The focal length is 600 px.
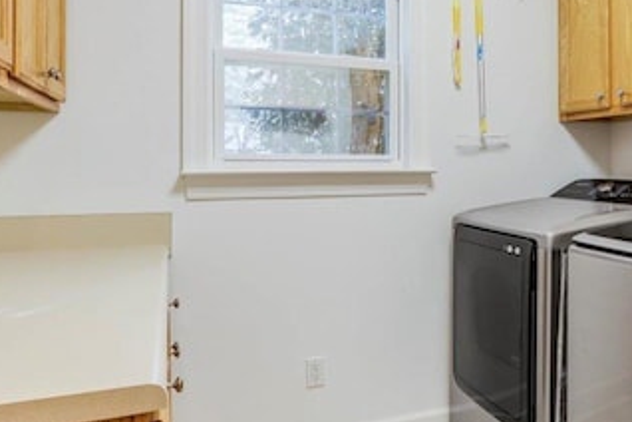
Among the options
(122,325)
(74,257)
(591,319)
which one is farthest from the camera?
(74,257)

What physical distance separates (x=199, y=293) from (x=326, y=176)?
0.62 metres

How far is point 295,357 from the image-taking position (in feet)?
7.87

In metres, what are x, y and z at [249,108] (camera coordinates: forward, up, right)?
(2.41, 0.41, -0.24)

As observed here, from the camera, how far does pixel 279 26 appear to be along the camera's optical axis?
7.92ft

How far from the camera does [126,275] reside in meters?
1.60

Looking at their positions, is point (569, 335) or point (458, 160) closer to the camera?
point (569, 335)

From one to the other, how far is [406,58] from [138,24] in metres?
1.01

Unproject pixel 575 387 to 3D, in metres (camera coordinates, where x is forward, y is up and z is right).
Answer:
(1.74, -0.53, 0.78)

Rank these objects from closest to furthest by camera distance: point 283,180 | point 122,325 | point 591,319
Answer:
1. point 122,325
2. point 591,319
3. point 283,180

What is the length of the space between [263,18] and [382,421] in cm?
168

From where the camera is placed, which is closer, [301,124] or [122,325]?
[122,325]

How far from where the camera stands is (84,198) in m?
2.20

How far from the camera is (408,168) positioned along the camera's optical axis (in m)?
2.42

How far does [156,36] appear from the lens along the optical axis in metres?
2.20

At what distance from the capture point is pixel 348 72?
2.47 m

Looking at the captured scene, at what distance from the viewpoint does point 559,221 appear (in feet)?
6.36

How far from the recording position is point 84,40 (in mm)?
2168

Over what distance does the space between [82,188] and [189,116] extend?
0.42 meters

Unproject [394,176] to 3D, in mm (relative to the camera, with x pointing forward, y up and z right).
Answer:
(2413, 144, 326)

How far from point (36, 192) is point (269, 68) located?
35.4 inches

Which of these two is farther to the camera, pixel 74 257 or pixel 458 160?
pixel 458 160

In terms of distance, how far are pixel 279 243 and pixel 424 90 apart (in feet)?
2.76
